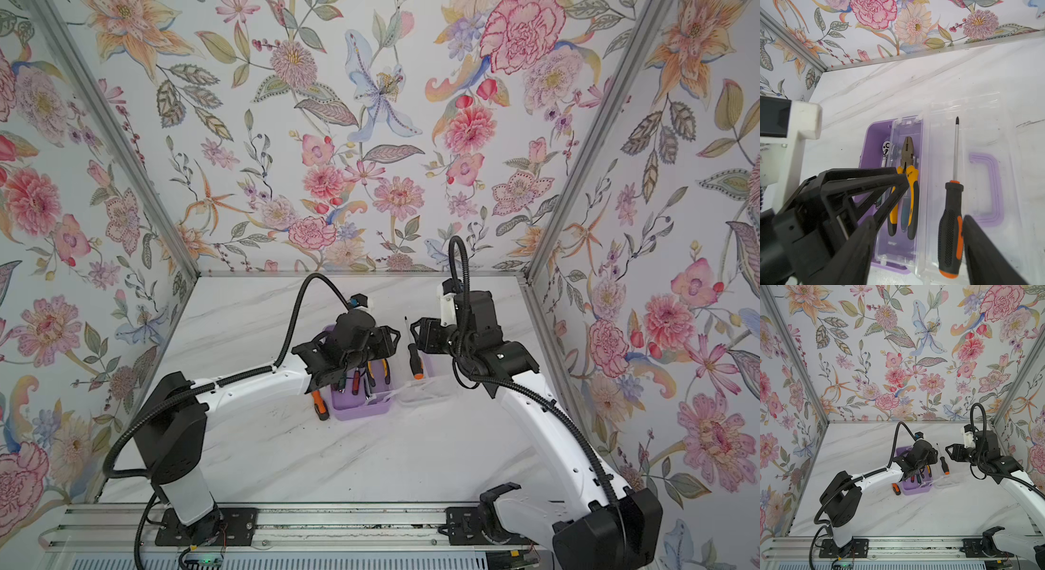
[request] For the purple C-shaped handle near (x=995, y=187), what's the left/right correction for the gripper?
[reply] right by 15.3 centimetres
[request] What forward advance puts the fingertips level with the purple C-shaped handle near (x=995, y=187)?
[reply] 16.7 centimetres
